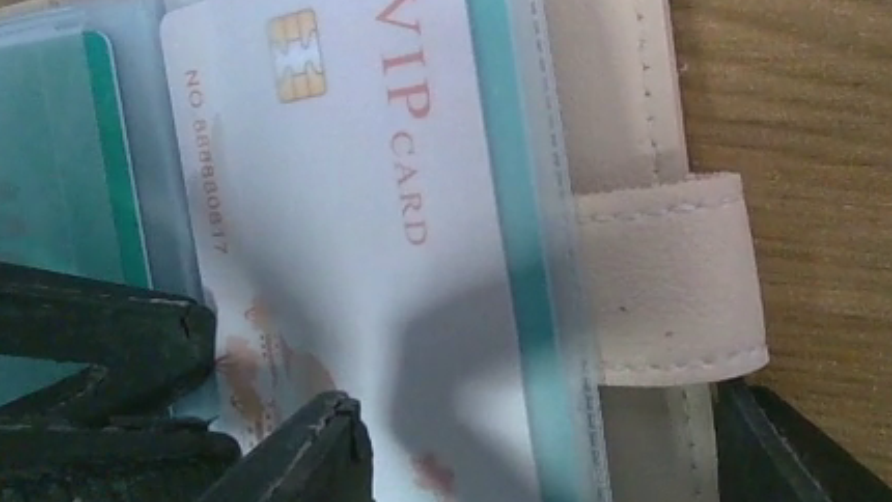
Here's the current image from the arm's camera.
(1) To get the teal credit card at 1,148 more centred, should the arm rotate the camera a bit right?
Solution: no
(2) Does a tool sliding straight from the teal credit card at 1,148 to the white VIP card at 322,79 move toward the image's left edge?
Solution: no
